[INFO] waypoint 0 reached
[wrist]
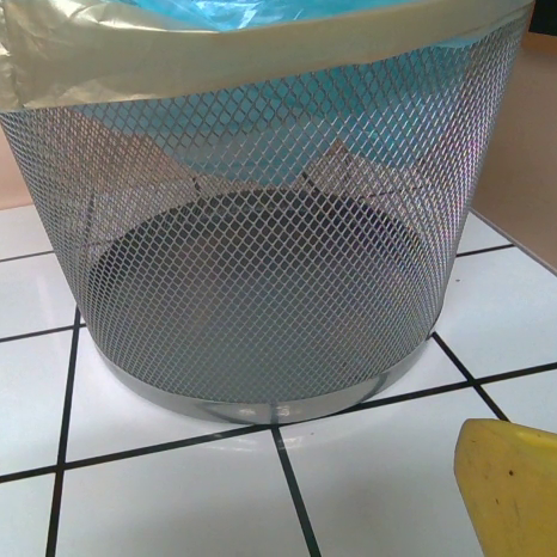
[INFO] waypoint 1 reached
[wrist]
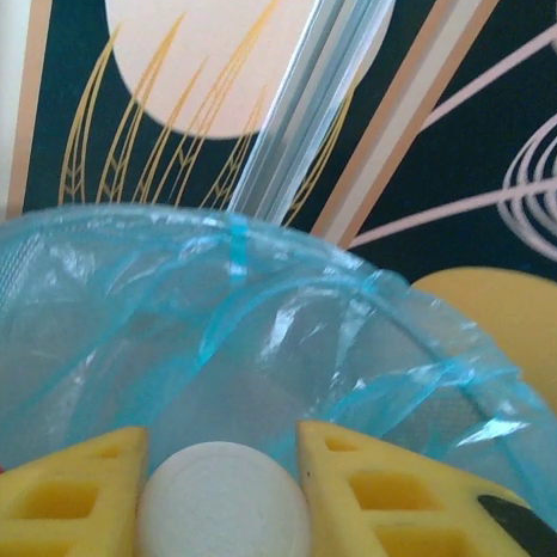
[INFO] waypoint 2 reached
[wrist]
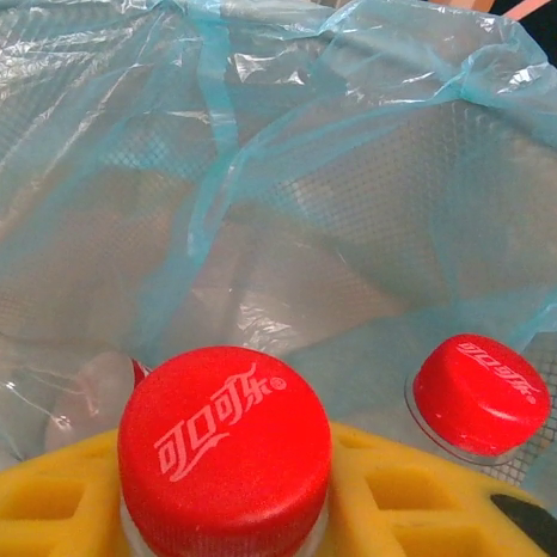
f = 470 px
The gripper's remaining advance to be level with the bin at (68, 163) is eleven centimetres.
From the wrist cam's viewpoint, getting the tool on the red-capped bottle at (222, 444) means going up.
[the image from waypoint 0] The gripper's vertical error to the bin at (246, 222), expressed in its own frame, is two centimetres up.
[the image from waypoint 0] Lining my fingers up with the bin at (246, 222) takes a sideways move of one centimetre right.
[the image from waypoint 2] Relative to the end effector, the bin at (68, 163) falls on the left.
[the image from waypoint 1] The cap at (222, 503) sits two centimetres from the gripper's fingertips.
